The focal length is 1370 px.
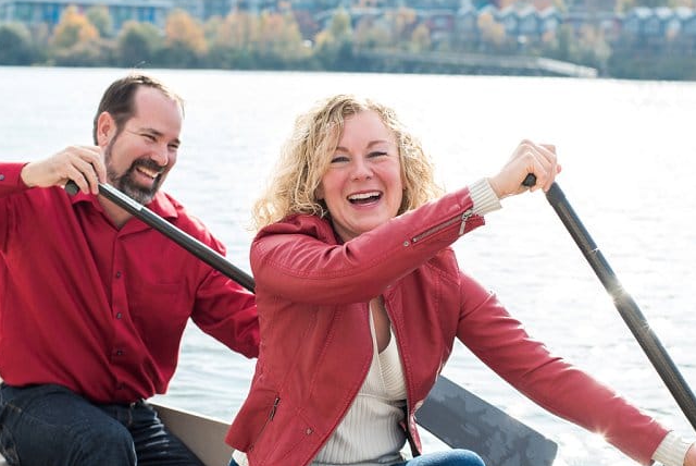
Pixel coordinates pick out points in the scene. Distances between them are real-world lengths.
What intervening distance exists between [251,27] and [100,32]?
8580 mm

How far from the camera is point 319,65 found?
65204 mm

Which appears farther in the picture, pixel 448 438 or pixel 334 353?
pixel 448 438

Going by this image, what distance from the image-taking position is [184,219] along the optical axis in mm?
3557

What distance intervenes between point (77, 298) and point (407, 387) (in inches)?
41.4

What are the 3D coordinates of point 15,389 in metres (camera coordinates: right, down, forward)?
(-0.81, 0.38, 3.33)

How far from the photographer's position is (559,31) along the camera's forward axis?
74.1 metres

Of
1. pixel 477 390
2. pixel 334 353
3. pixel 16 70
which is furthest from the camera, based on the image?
pixel 16 70

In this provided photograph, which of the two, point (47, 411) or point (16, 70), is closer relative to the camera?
point (47, 411)

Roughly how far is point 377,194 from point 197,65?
64167 millimetres

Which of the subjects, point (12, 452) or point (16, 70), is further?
point (16, 70)

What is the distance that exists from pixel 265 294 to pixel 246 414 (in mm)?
231

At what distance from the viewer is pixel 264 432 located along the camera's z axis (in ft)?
8.59

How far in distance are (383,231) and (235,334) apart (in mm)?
1261

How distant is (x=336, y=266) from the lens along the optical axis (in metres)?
2.43

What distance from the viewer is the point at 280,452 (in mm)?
2574

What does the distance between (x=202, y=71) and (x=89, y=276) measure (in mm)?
65754

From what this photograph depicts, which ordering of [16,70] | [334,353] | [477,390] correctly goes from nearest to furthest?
[334,353], [477,390], [16,70]

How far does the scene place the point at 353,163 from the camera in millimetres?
2689

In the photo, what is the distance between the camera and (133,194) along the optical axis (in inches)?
135

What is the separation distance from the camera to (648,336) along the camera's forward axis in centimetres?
286

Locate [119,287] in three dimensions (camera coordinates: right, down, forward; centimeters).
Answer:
(-56, 14, 337)

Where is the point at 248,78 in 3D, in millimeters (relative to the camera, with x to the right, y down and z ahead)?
(-4801, -7425, 66368)
